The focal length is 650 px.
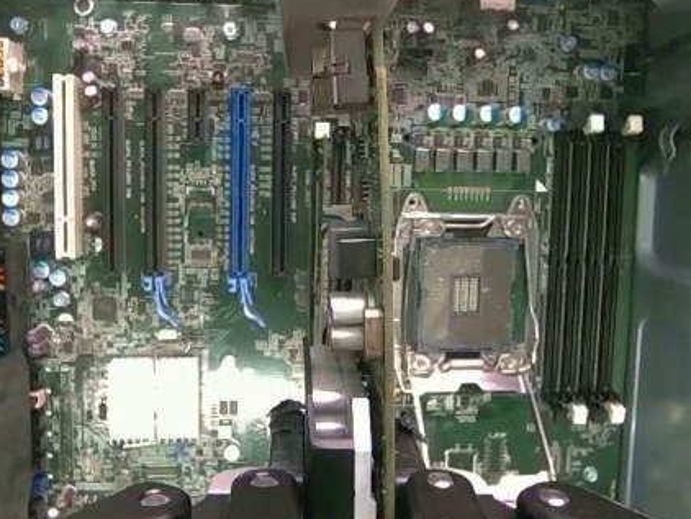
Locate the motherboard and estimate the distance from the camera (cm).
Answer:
(179, 323), 31.8 cm

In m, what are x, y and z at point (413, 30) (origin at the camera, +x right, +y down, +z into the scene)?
(0.032, -0.110, 0.305)

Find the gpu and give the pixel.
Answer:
(344, 257)

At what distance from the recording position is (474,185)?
331 millimetres

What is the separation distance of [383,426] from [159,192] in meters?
0.220

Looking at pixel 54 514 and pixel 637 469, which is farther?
pixel 637 469

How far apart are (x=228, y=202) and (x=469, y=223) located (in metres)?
0.121

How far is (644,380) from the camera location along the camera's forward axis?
13.49 inches

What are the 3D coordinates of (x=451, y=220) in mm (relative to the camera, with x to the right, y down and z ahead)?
(53, -20, 329)

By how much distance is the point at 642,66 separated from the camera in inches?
13.08

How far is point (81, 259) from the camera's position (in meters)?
0.308

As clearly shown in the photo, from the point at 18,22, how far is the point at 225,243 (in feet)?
0.470

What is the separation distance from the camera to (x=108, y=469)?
323 millimetres

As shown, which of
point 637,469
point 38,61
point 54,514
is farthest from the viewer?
point 637,469

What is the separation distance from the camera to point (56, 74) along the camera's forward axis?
295 mm

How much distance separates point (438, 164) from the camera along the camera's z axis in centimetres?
32.2

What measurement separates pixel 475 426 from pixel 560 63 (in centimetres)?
19.3

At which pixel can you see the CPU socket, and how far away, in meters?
(464, 282), 0.335 meters

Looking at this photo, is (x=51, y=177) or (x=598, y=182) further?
(x=598, y=182)

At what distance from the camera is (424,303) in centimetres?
33.3
